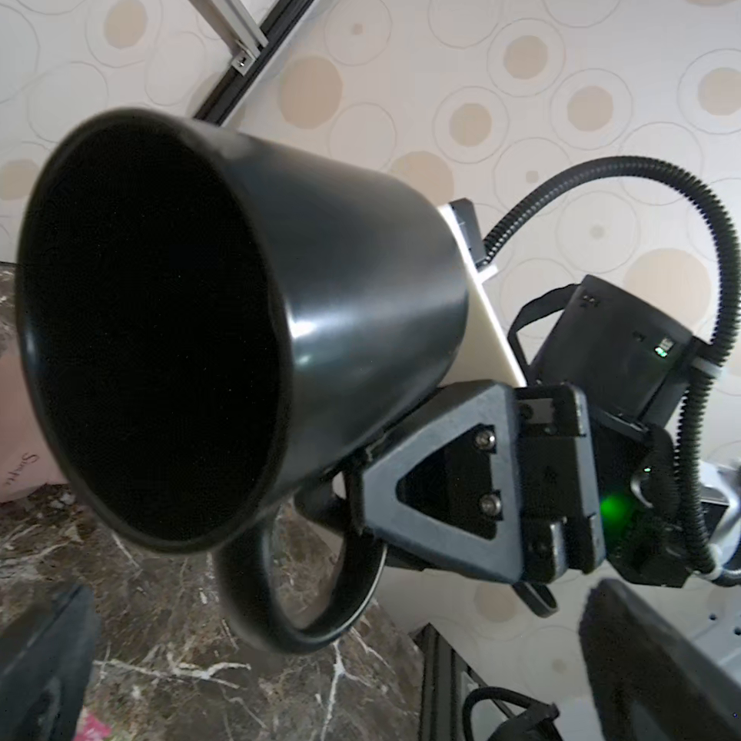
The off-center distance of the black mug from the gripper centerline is 0.007 metres left.
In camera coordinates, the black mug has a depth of 0.084 metres.
